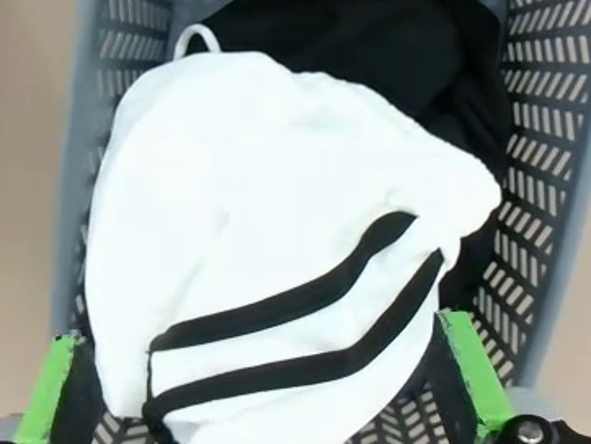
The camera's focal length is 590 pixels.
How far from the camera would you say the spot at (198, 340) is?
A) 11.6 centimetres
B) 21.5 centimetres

B) 21.5 centimetres

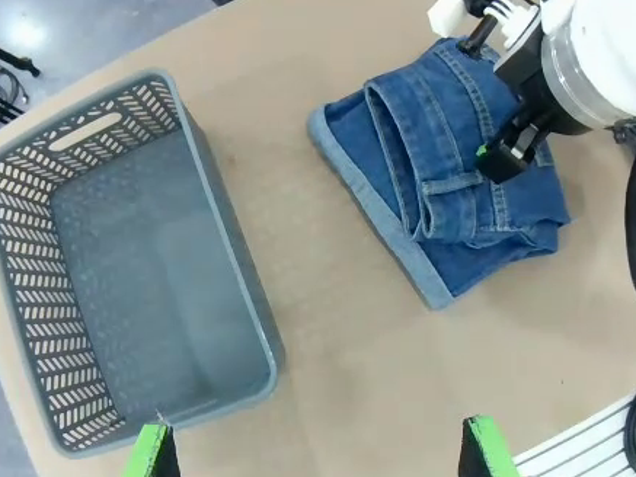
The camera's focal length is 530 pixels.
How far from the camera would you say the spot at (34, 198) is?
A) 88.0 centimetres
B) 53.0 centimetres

B) 53.0 centimetres

